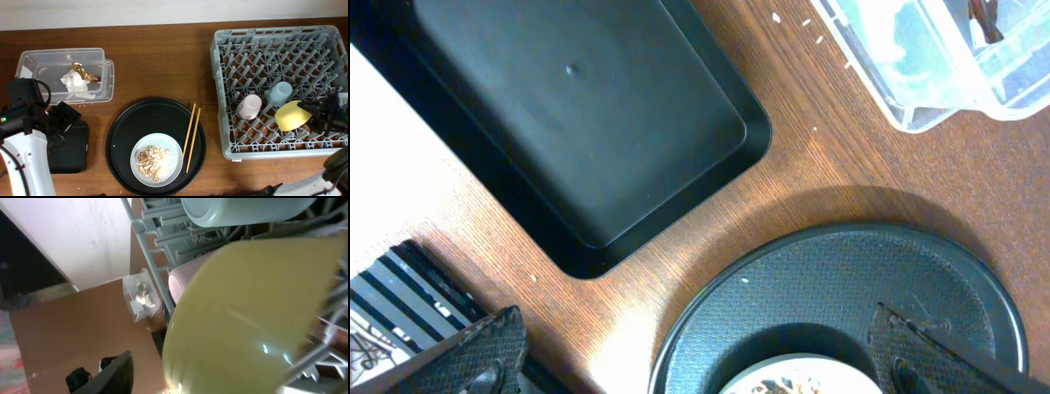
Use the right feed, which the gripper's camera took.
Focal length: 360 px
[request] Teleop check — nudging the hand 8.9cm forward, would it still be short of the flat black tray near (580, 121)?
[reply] Yes.
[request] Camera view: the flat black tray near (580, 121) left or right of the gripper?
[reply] left
